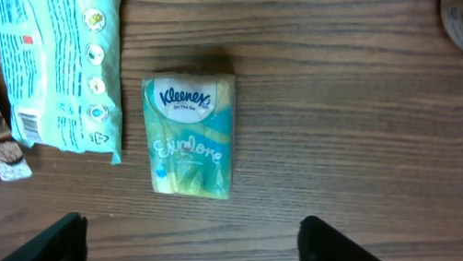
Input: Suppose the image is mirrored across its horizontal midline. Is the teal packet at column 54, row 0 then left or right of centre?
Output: left
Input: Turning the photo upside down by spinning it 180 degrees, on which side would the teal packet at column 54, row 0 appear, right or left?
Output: right
